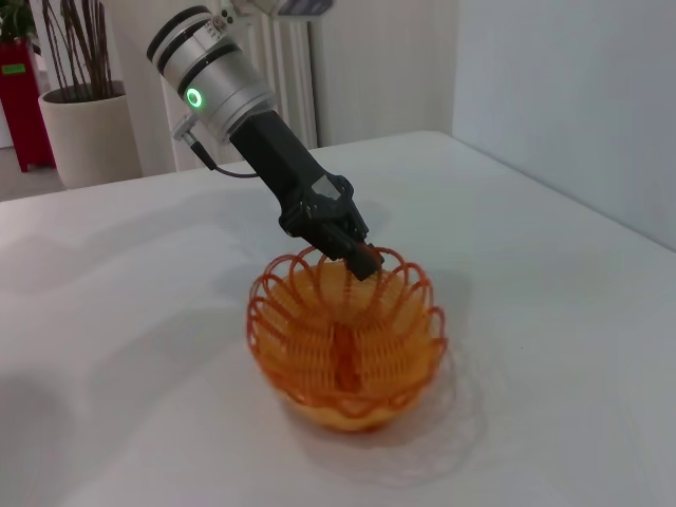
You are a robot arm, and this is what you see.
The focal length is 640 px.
Q: Compute the depth of the potted plant at (x=79, y=127) in camera coordinates.
Options: 258.3 cm | 554.2 cm | 176.4 cm | 378.4 cm
A: 176.4 cm
Q: How far does the camera sit from the spot at pixel (x=22, y=173)?
Options: 902.0 cm | 237.3 cm | 121.7 cm | 462.6 cm
A: 237.3 cm
Q: Who is nearer to the camera, the spot at pixel (x=619, y=124) or the spot at pixel (x=470, y=73)?
Options: the spot at pixel (x=470, y=73) | the spot at pixel (x=619, y=124)
A: the spot at pixel (x=619, y=124)
